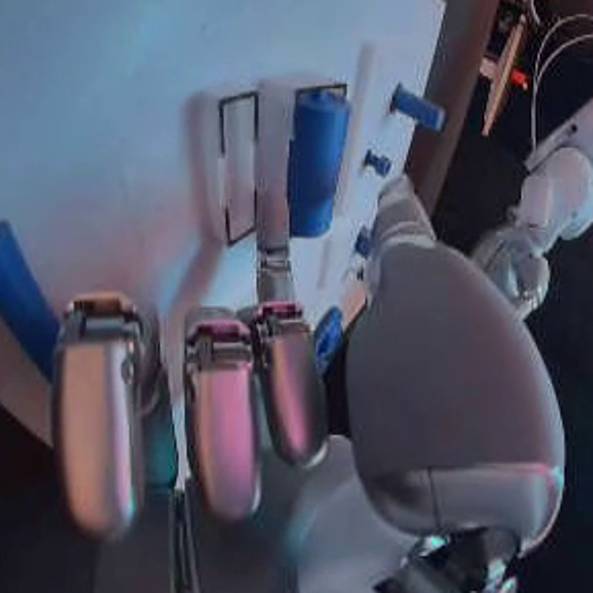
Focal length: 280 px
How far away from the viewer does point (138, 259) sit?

About 10 cm.

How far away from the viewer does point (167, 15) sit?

About 7 cm.

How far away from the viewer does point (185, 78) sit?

About 8 cm.

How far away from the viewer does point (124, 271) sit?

About 10 cm.

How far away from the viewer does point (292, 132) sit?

About 12 cm.

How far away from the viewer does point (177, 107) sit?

About 9 cm.

